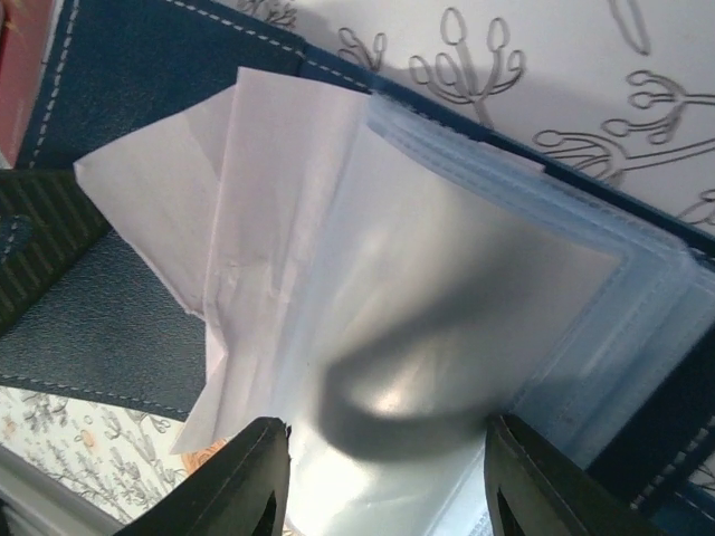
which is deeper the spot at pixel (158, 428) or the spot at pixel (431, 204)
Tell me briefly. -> Probably the spot at pixel (158, 428).
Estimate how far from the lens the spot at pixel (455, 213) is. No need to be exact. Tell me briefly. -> The camera is 0.08 m from the spot at pixel (455, 213).
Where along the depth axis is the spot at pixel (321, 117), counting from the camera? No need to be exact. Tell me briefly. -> Roughly 0.09 m from the viewpoint.
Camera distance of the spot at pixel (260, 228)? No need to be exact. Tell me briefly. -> About 0.10 m from the camera.
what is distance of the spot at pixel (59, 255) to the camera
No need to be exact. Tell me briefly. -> I'd estimate 0.11 m.
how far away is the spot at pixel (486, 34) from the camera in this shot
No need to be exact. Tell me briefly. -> 0.08 m.
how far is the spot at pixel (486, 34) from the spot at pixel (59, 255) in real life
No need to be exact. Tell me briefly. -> It's about 0.10 m.
